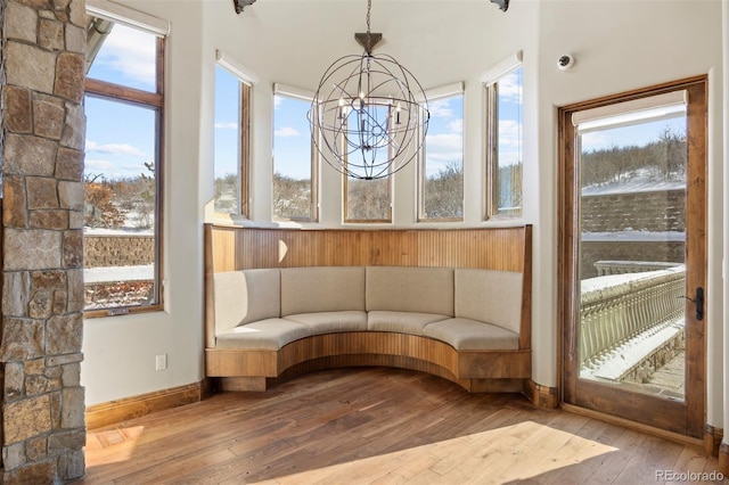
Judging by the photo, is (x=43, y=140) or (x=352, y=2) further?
(x=352, y=2)

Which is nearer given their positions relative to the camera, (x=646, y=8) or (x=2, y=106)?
(x=2, y=106)

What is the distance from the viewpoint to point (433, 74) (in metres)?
4.49

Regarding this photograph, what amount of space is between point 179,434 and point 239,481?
779 mm

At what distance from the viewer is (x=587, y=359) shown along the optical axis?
3137mm

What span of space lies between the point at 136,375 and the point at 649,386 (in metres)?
3.71

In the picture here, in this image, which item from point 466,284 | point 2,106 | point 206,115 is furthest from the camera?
point 466,284

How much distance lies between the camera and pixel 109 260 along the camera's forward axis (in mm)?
2938

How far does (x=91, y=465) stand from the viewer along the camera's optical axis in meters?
2.35

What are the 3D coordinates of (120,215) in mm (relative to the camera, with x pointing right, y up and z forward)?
(-1812, 199, 2980)

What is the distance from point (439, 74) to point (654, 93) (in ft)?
7.26

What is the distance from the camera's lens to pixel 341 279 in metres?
4.53

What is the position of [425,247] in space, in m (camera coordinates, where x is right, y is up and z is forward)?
(0.68, -0.06, 4.52)

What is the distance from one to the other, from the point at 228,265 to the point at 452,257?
230cm

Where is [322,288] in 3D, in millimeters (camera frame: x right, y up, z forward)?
(-462, -513, 4465)

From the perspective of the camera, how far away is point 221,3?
11.7 feet

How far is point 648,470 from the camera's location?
7.63 ft

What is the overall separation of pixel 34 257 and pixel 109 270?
2.71 ft

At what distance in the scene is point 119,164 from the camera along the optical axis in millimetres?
2986

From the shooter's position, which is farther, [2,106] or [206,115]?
[206,115]

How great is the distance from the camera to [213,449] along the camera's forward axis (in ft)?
8.32

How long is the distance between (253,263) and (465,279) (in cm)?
217

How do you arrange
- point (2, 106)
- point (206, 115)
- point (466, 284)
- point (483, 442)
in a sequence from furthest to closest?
point (466, 284), point (206, 115), point (483, 442), point (2, 106)
